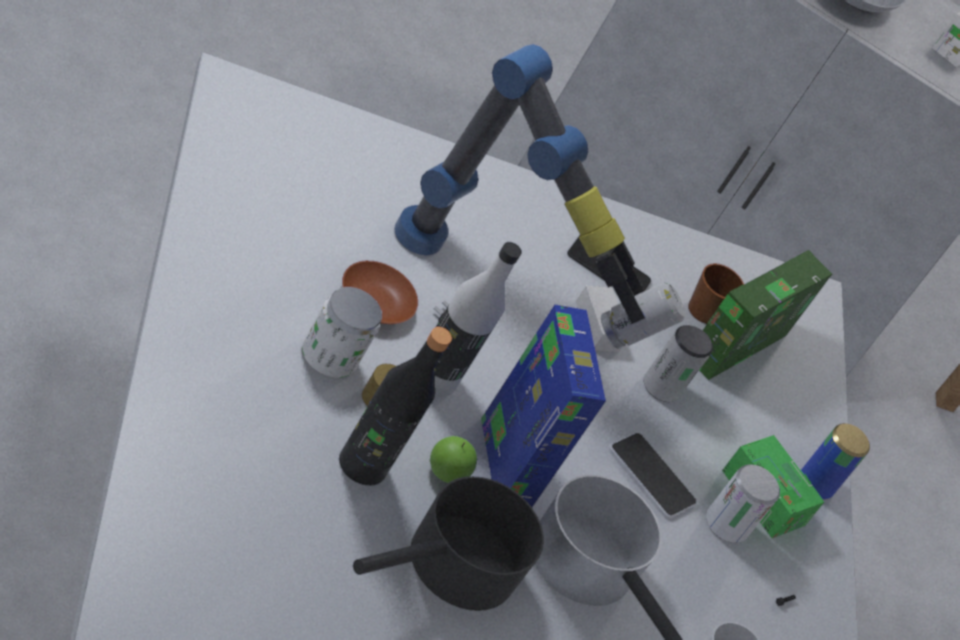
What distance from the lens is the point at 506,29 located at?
6025mm

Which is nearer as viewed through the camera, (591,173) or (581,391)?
(581,391)

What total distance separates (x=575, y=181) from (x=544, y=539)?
53.4cm

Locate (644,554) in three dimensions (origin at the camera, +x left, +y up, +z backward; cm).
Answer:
(-24.2, -34.5, -383.3)

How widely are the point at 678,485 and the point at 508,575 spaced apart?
47.0cm

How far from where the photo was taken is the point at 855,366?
5.744 metres

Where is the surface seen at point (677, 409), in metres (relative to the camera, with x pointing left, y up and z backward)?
(-0.314, -0.142, -4.134)

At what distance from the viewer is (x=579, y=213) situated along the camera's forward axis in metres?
3.872

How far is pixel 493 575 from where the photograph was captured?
362.9 cm

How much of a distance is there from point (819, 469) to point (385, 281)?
0.743m

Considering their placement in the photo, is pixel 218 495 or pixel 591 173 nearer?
pixel 218 495

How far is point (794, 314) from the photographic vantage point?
4.275 meters

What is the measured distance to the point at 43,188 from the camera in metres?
5.107

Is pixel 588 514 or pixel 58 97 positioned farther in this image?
pixel 58 97

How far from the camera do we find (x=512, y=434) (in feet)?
12.555

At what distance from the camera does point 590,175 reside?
5522mm

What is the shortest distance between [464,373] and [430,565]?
371mm

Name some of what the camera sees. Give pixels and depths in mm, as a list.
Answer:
- can (678, 363): 4067 mm
